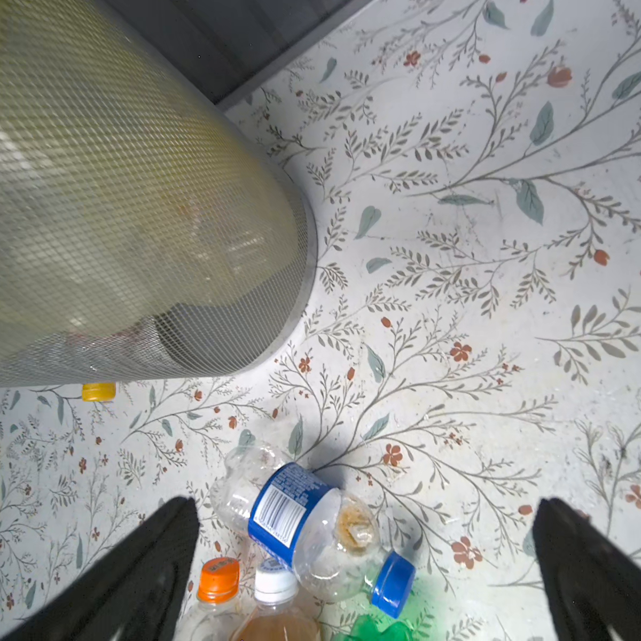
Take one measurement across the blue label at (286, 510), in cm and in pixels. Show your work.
Physical size: about 3.8 cm
Edge pixels: (258, 496), (305, 521)
Apparent size = sqrt((305 - 258)^2 + (521 - 496)^2) = 53 px
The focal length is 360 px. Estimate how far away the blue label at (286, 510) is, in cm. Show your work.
Distance = focal length * physical size / apparent size = 360 * 3.8 / 53 = 25.8 cm
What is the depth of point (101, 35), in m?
0.172
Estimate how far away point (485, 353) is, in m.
0.257
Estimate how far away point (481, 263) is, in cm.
26.8
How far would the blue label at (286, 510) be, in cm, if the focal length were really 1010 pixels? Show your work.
Distance = focal length * physical size / apparent size = 1010 * 3.8 / 53 = 72.4 cm
